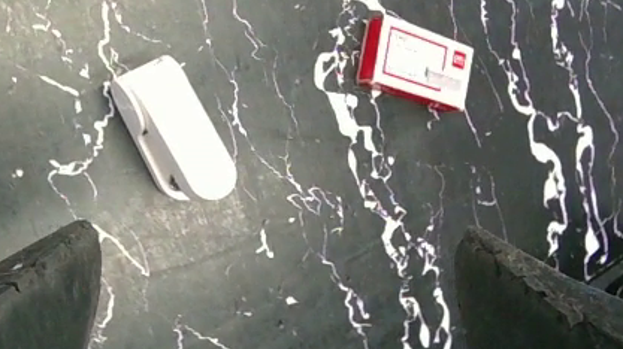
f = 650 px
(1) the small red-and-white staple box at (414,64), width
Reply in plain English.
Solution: Maybe 4.0 cm.
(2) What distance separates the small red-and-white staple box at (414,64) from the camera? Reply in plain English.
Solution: About 35.7 cm.
